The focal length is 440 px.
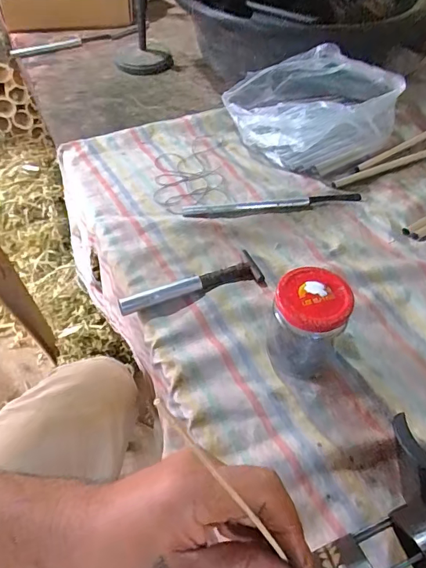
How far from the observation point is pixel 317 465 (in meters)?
0.372

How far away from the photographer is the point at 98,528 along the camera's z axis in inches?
9.07

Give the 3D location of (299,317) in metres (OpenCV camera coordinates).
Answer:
(0.072, 0.028, 0.367)

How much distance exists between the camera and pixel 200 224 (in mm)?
564

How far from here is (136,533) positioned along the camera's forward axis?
0.220m

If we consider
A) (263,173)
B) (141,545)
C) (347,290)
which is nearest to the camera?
(141,545)

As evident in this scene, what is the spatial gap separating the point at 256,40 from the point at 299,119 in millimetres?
212

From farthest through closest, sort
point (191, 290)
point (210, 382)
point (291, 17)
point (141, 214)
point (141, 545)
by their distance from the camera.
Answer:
1. point (291, 17)
2. point (141, 214)
3. point (191, 290)
4. point (210, 382)
5. point (141, 545)

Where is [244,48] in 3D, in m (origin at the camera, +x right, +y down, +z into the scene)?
(0.051, -0.390, 0.733)

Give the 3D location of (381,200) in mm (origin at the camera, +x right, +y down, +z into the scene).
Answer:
(224, -111, 588)

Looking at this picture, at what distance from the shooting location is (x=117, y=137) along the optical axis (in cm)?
68.8

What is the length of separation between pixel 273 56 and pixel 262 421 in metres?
0.595

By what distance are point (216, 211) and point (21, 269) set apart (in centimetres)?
67.2

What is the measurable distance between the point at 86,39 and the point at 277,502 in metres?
0.978

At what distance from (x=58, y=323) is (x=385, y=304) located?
2.546 feet

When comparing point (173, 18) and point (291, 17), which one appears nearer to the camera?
point (291, 17)

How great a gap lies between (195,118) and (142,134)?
0.288 feet

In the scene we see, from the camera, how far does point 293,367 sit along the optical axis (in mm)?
423

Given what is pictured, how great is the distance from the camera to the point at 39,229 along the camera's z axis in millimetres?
1094

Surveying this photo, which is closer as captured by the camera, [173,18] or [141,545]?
[141,545]

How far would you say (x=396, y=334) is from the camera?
461mm

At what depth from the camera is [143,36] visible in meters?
0.933

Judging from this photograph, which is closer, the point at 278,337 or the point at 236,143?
the point at 278,337
